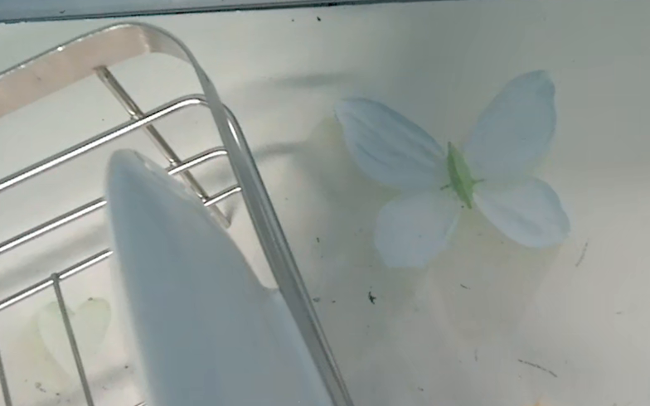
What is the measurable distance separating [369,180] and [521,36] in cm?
10.2

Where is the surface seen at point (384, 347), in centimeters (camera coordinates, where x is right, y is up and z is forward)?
(2.8, -6.0, 24.1)

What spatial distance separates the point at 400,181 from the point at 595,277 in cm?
9.7

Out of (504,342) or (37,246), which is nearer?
(504,342)

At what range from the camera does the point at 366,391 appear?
237 millimetres

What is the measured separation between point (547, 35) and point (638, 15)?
0.046 meters

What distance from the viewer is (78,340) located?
0.263 metres

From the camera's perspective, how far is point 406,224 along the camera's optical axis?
255 millimetres

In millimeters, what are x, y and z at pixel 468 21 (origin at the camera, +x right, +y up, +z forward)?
(74, 85, 278)

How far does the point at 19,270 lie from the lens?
0.910ft

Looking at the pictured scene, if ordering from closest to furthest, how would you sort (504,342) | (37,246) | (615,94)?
(504,342) < (615,94) < (37,246)

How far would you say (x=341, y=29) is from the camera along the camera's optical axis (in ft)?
0.943

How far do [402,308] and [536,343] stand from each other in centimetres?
6.0

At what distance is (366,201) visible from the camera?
0.855 feet

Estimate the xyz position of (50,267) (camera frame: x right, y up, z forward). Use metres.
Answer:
(-0.125, -0.029, 0.275)

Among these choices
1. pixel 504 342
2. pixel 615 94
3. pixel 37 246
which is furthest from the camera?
pixel 37 246

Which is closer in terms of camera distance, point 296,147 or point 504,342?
point 504,342

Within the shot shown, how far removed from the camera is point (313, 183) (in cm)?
26.7

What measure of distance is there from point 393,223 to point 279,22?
11.5cm

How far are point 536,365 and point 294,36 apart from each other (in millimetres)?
188

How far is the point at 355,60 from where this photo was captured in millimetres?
281

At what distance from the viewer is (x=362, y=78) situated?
0.278 meters
